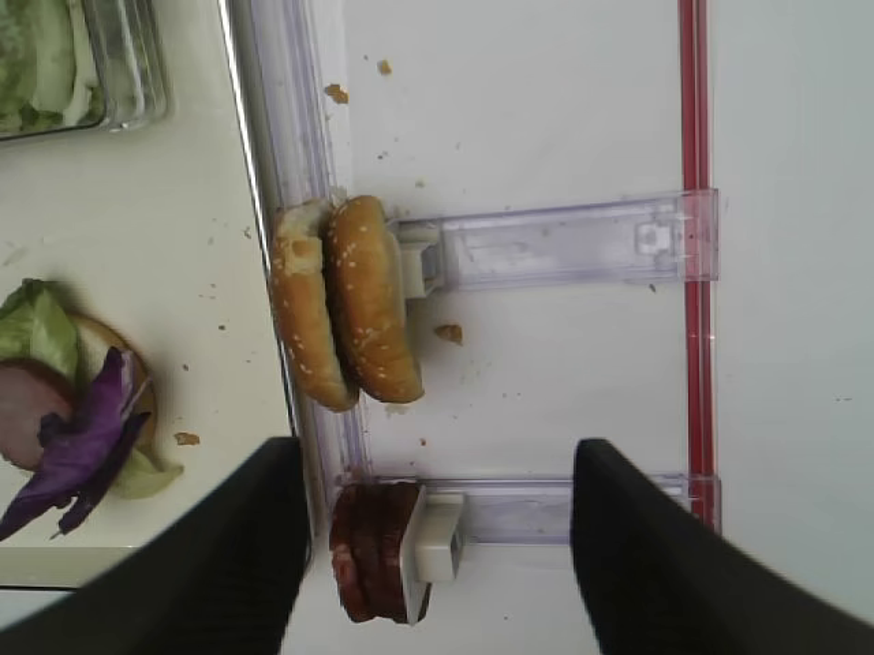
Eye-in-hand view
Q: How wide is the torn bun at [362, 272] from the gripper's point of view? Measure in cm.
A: 2.5 centimetres
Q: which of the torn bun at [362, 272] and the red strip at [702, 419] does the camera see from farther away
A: the red strip
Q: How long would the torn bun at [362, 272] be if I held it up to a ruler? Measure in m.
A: 0.076 metres
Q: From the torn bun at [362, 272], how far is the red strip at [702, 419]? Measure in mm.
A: 173 millimetres
